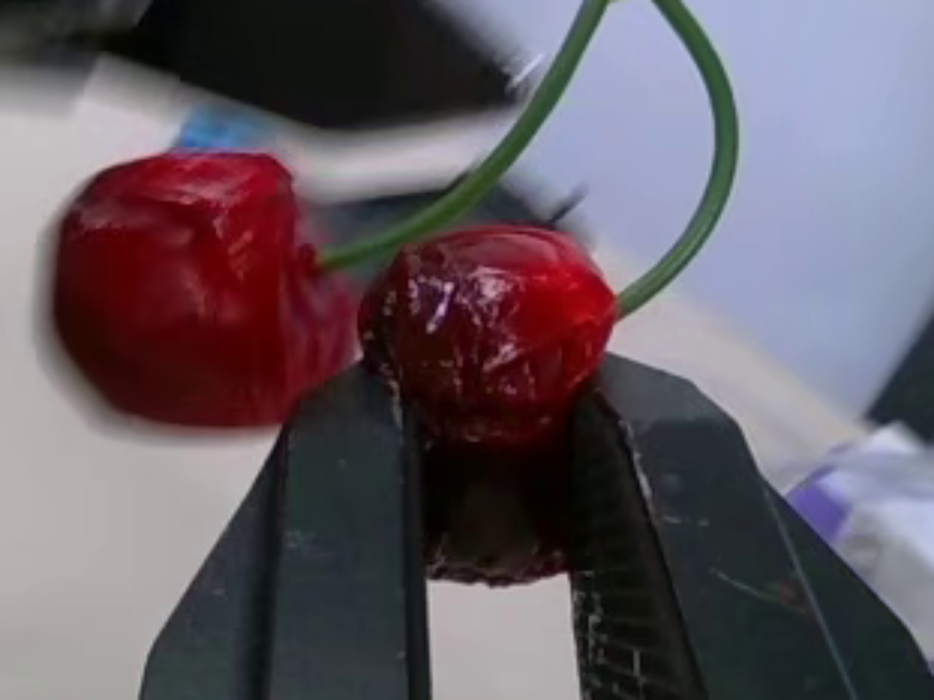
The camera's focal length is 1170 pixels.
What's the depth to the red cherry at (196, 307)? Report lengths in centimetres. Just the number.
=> 9.3
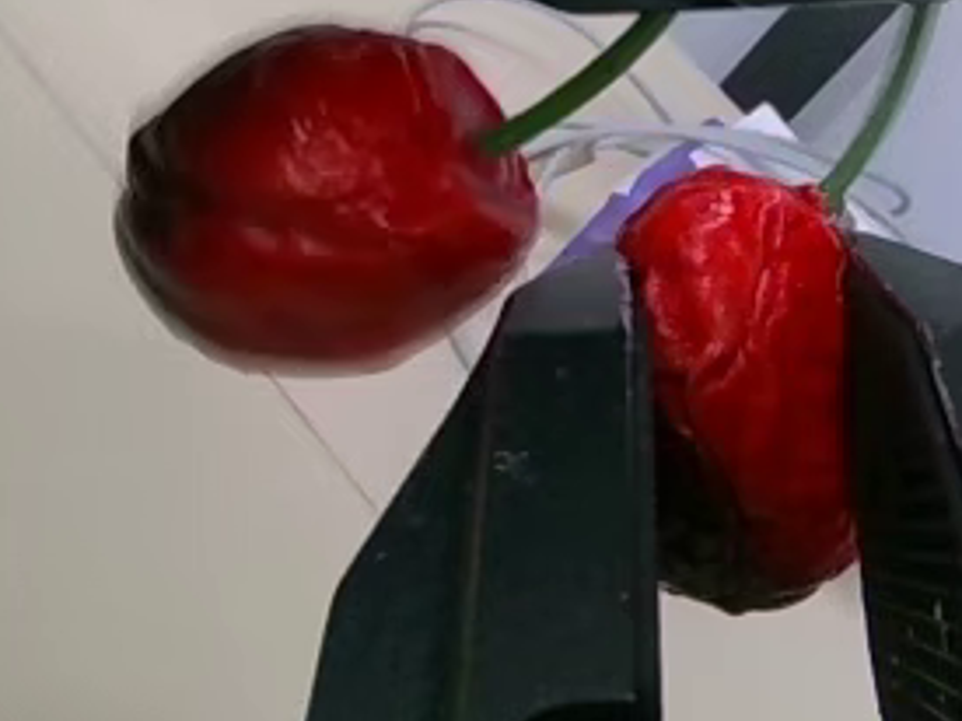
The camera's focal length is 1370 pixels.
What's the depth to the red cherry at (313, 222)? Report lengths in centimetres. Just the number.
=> 9.3
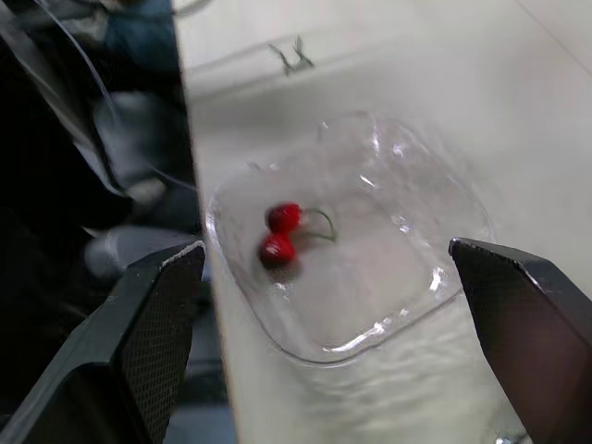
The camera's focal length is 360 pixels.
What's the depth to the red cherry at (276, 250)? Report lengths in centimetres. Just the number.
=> 29.5
